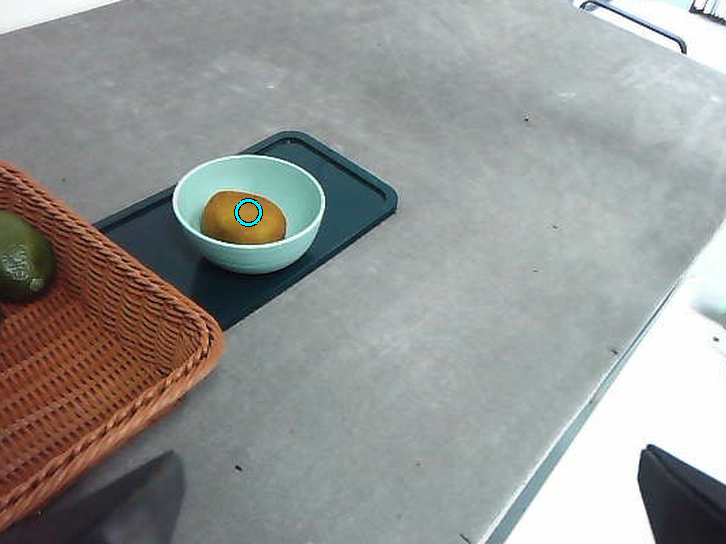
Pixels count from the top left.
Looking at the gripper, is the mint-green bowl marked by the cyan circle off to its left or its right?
left
